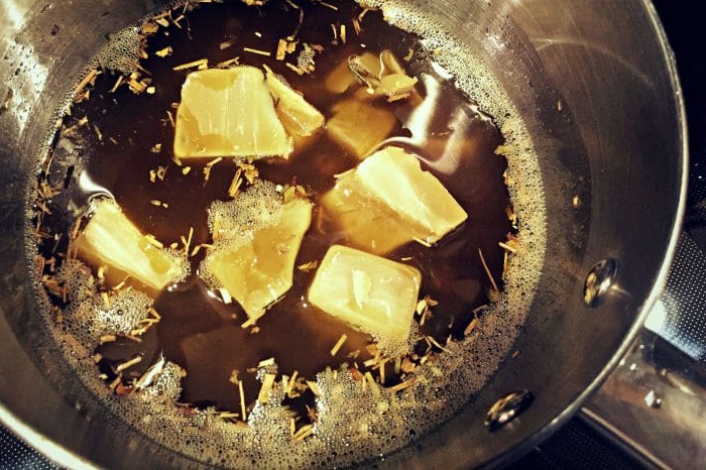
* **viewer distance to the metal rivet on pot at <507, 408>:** 0.186m
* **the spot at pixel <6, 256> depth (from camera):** 0.211m
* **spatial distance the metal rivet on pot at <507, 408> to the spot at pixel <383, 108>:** 0.082m
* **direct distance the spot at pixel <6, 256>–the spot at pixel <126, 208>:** 0.031m
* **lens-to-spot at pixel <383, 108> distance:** 0.226m
